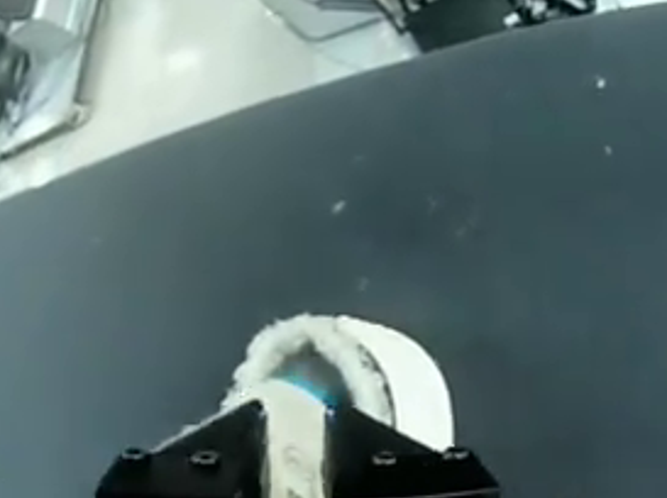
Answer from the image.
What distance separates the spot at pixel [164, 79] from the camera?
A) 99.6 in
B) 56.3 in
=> B
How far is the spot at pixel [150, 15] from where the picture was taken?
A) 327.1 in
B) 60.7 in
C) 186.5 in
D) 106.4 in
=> B
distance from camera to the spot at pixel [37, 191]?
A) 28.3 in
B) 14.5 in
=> B
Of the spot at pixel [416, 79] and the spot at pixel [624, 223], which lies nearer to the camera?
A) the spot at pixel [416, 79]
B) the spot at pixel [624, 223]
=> B
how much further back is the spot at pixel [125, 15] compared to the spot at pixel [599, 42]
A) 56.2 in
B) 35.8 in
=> A
